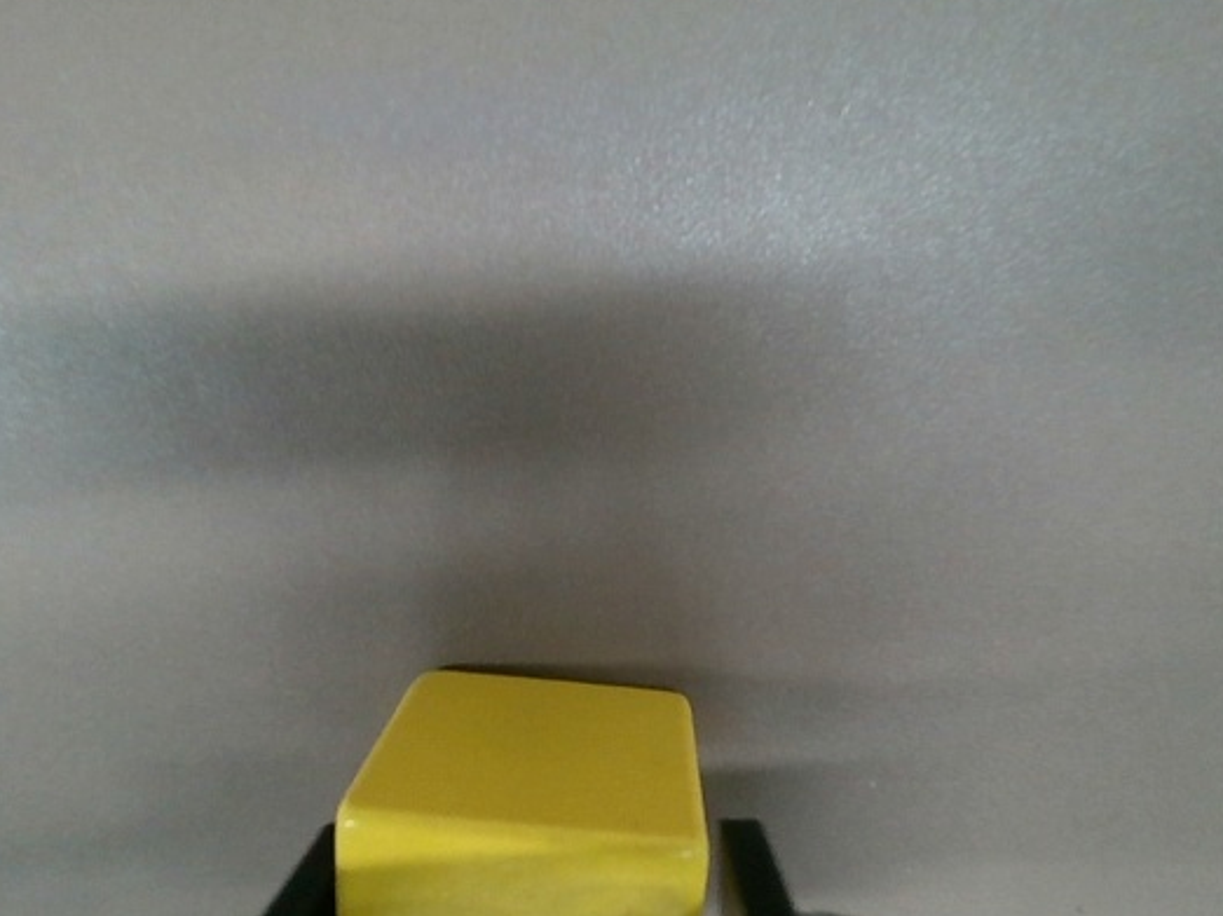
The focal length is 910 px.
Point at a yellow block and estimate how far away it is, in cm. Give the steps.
Pixel: (521, 830)
Endpoints: (338, 880), (704, 880)
Apparent size = 704 − 338 = 366 px
Physical size ≈ 4.8 cm
Depth = focal length × physical size ÷ apparent size = 910 × 4.8 ÷ 366 = 11.9 cm
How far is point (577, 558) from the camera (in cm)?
15.7
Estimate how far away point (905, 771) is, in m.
0.16
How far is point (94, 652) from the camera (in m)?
0.17
